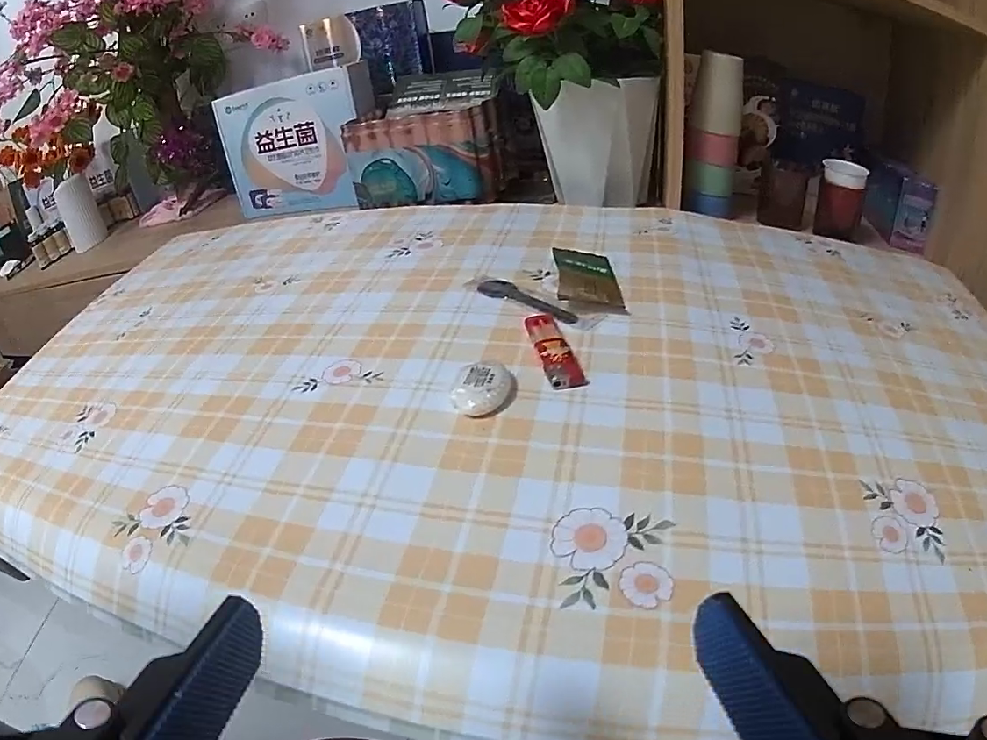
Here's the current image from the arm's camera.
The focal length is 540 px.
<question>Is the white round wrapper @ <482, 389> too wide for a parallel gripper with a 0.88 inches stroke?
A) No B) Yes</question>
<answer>B</answer>
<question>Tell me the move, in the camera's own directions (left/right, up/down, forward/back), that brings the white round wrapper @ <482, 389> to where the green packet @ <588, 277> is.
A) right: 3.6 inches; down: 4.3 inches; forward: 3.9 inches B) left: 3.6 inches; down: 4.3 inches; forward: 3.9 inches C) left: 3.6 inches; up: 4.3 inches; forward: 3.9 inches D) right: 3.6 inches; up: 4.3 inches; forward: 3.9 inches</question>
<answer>D</answer>
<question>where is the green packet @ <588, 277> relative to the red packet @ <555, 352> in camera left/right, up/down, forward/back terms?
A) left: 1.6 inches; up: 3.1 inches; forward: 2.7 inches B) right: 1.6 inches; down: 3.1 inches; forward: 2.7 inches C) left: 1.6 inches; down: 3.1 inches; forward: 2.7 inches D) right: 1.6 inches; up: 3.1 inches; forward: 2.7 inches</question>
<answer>D</answer>
